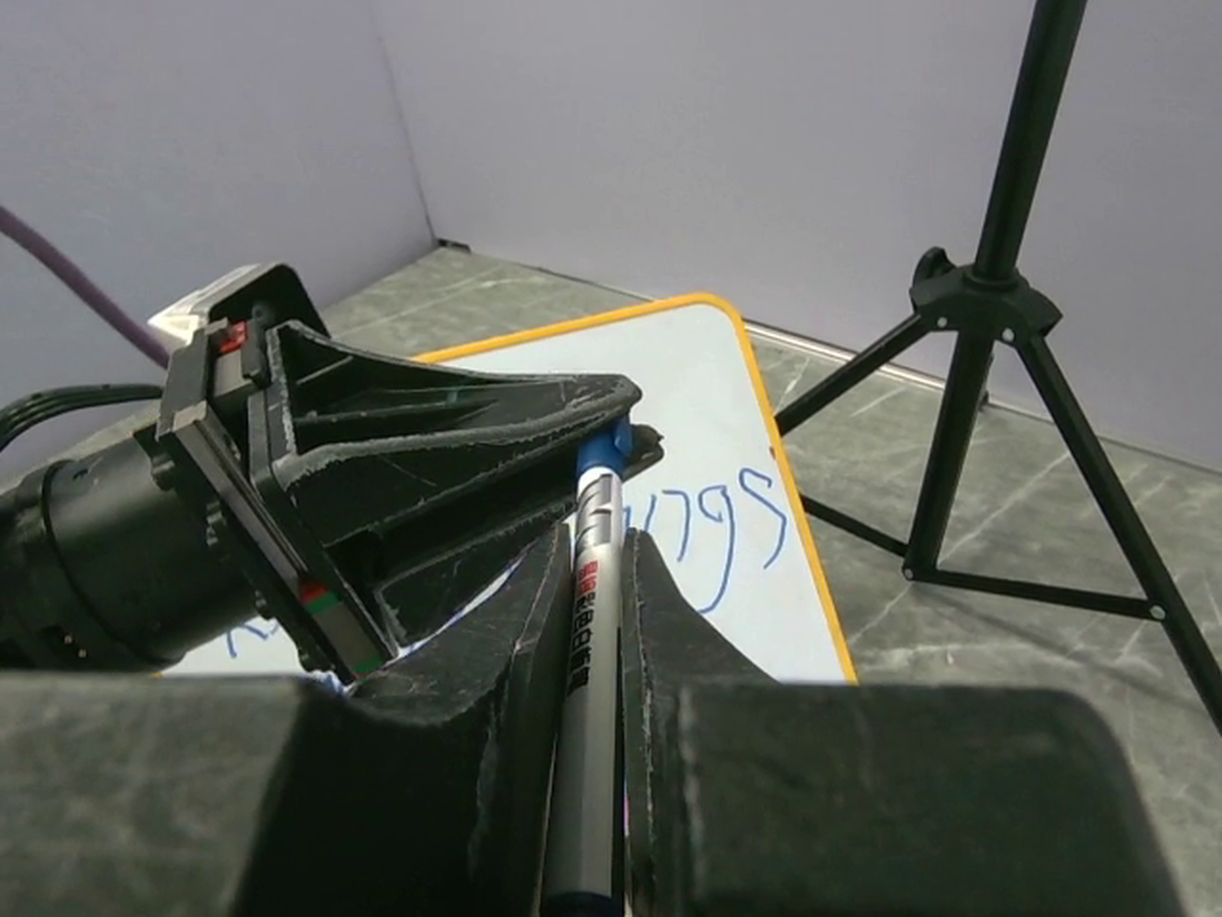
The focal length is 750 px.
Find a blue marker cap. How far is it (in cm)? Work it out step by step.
Location: (608, 449)
Endpoints: (581, 446), (631, 446)
Size in pixels = 631 - 581 = 50 px
True size ≈ 1.2 cm
Depth = focal length * true size / size in pixels = 750 * 1.2 / 50 = 18.0 cm
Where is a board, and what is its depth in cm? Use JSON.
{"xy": [718, 505], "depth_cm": 41.0}
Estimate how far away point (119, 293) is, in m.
0.742
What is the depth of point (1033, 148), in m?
0.324
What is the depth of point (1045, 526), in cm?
53.8
